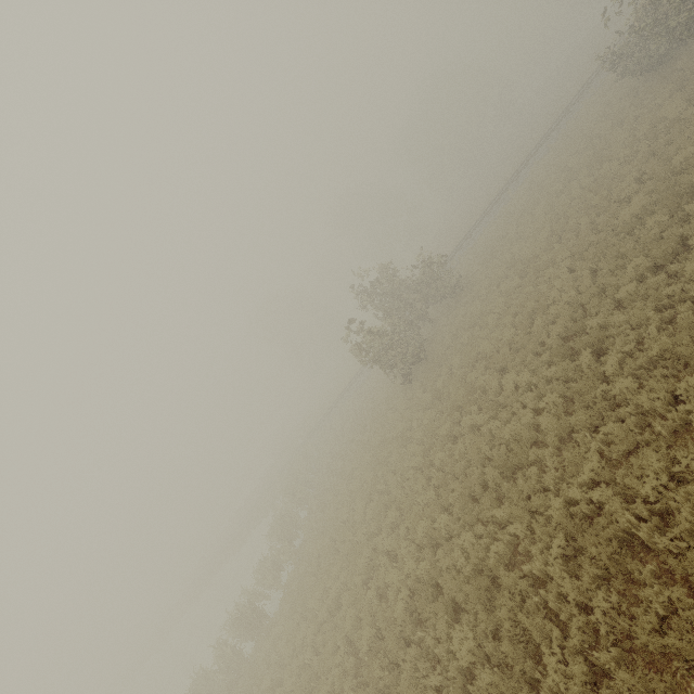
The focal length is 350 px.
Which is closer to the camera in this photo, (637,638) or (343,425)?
(637,638)

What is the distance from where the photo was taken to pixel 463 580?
9219 mm

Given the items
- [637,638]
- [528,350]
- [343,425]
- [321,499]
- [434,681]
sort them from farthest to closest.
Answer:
[343,425], [321,499], [528,350], [434,681], [637,638]

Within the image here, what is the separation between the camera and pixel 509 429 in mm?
10844

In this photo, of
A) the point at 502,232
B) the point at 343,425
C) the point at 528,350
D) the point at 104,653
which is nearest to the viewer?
the point at 528,350

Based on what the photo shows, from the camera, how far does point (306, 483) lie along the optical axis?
93.0 feet

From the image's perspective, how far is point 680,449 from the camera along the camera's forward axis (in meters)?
6.60

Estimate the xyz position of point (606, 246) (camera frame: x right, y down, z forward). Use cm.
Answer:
(957, -369, 1278)

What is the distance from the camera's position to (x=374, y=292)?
25.0 m

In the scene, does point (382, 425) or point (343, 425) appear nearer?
point (382, 425)

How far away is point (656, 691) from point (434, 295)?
2232 cm

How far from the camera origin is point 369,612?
1138 centimetres

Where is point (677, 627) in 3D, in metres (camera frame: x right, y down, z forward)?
(4.85, 4.12, 5.10)

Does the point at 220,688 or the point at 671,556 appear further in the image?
the point at 220,688

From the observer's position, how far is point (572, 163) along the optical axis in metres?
21.2

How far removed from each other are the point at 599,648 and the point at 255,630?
18809mm

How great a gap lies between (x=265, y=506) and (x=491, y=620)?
108 ft
